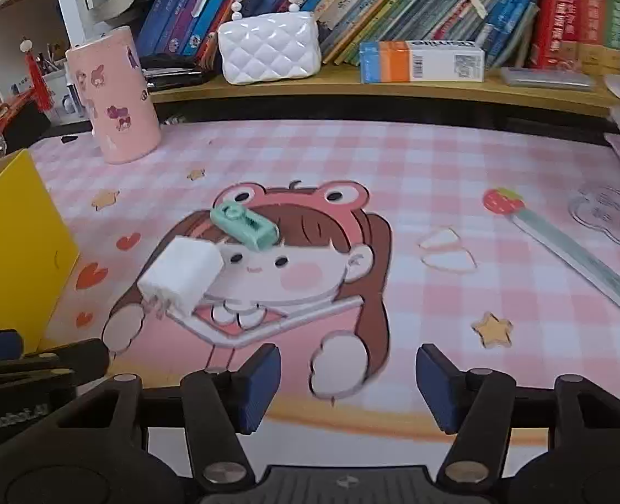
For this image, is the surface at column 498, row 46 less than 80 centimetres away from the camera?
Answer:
yes
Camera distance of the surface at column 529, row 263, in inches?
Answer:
The surface at column 529, row 263 sits about 10.7 inches away.
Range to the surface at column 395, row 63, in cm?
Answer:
Approximately 43.5 centimetres.
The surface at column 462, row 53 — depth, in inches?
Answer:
16.4 inches from the camera.
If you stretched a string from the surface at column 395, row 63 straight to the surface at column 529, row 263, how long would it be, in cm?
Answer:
Roughly 28.7 centimetres in a straight line.
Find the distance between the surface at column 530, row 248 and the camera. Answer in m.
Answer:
I'd say 0.283 metres.
